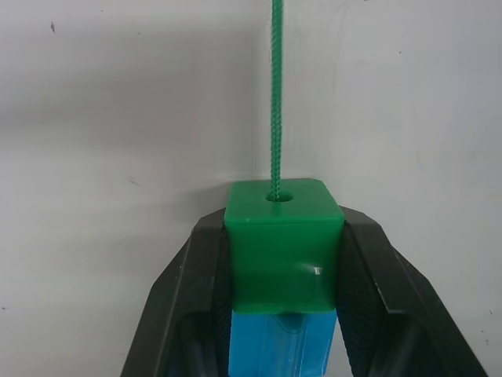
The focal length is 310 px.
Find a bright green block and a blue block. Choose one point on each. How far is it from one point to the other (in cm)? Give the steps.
Bright green block: at (285, 241), depth ~ 7.4 cm
Blue block: at (271, 345), depth ~ 9.0 cm
Offset across the image ~ 3.3 cm
Depth offset = 9.0 - 7.4 = 1.6 cm
Total distance = sqrt(offset across the image**2 + depth offset**2) = sqrt(3.3**2 + 1.6**2) = 3.7 cm
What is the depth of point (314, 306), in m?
0.080
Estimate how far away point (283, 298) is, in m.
0.080
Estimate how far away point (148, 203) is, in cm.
9.8
